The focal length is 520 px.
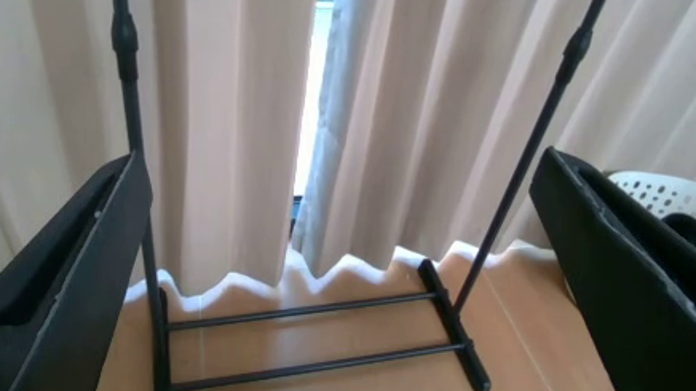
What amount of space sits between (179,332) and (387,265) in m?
0.593

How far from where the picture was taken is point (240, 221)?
128.6 centimetres

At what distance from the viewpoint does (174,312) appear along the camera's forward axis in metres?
1.317

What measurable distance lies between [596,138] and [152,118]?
3.580 ft

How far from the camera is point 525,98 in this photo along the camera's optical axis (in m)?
1.284

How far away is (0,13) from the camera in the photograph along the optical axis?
0.817 m

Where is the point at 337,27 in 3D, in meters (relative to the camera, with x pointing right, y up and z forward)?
(-0.022, 0.317, 0.986)

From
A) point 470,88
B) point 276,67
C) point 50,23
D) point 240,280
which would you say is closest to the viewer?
point 50,23

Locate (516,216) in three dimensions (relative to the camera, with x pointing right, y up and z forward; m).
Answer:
(0.468, -0.057, 1.512)

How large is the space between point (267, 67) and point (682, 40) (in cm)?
93.2

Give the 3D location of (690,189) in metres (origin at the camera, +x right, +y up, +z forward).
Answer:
(0.948, 0.019, 1.525)

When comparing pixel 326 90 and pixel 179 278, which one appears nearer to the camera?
pixel 326 90

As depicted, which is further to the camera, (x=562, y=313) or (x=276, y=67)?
(x=562, y=313)

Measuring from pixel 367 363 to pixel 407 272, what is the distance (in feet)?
1.112

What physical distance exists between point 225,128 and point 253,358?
0.564 meters

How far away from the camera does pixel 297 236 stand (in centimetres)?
143.6

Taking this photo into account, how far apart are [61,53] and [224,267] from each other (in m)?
0.680

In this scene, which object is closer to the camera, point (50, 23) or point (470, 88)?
point (50, 23)

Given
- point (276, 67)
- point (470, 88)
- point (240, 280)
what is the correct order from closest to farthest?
point (276, 67) → point (470, 88) → point (240, 280)

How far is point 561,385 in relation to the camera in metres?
1.345

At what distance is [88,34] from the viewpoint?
0.872m

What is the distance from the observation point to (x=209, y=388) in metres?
1.186

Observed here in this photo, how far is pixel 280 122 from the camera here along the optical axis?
3.550 ft
